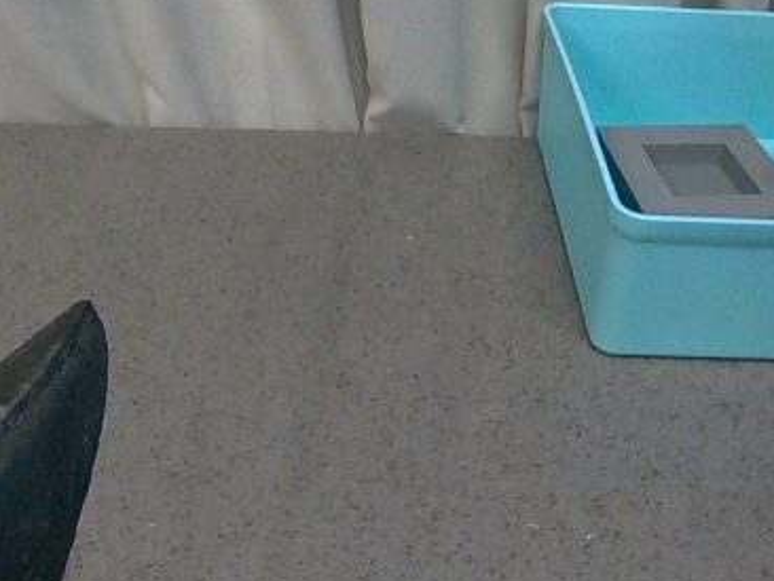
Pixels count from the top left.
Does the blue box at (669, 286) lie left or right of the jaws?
right

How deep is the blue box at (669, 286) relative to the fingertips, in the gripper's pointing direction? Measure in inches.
approximately 9.9in

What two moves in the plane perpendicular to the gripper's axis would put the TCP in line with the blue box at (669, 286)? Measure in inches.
right: 5.5in, down: 7.4in

